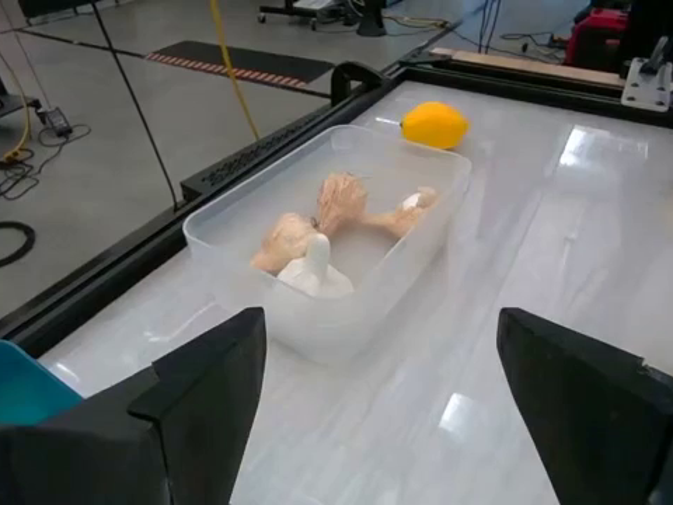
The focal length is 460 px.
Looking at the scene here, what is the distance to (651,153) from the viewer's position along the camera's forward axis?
18.87 inches

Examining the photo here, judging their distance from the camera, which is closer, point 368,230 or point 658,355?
point 658,355

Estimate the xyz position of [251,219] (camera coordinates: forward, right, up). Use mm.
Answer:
(336, -62, 24)

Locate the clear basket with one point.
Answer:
(340, 239)

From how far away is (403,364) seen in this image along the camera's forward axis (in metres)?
0.28

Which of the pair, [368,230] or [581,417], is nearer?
[581,417]

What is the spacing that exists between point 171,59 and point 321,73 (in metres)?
1.27

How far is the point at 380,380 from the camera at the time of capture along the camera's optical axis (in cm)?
27.4

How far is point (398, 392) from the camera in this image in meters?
0.27

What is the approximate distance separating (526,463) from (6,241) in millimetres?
2151

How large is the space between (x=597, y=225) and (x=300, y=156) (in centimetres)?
26.0

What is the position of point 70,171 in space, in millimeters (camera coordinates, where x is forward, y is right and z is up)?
(2266, -1320, 401)

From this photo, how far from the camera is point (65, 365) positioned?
0.29m

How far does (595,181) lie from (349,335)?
31.8 centimetres

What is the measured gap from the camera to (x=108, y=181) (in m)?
2.18

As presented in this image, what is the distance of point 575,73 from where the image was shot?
654mm

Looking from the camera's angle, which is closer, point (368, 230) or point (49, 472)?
point (49, 472)

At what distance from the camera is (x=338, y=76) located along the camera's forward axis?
2.086ft
